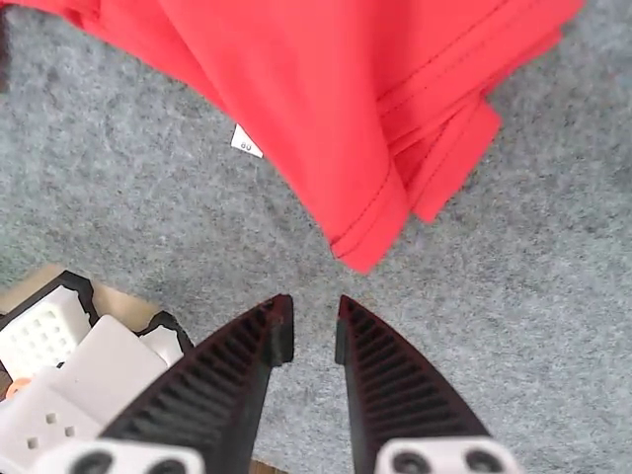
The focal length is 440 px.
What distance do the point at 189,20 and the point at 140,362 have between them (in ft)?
0.524

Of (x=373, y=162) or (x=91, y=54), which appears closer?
(x=373, y=162)

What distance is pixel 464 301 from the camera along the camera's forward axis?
0.220 meters

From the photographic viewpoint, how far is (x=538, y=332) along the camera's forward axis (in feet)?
0.737

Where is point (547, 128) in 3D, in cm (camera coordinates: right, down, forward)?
(8.8, -4.3, 17.6)

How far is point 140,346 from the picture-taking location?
227mm

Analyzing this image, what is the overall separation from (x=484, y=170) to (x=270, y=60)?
0.099 meters

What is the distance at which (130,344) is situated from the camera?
0.736 ft

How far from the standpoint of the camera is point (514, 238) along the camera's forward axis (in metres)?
0.201

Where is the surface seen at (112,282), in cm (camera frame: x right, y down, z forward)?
(-11.2, 2.4, 23.5)

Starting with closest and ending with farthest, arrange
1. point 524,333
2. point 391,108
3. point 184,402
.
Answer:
1. point 184,402
2. point 391,108
3. point 524,333

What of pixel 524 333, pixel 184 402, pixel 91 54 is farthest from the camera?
pixel 524 333

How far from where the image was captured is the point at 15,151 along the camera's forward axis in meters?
0.204

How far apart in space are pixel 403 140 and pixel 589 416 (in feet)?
0.647

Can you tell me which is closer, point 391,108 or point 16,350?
point 391,108

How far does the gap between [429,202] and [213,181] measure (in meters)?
0.096

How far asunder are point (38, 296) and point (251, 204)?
0.447ft

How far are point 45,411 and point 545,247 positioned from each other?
228 millimetres

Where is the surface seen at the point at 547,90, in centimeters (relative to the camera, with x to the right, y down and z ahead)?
(8.4, -5.6, 17.0)

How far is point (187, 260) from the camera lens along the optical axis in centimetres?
22.4

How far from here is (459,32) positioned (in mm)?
145

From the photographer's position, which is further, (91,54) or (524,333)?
(524,333)

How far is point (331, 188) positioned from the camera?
0.165m
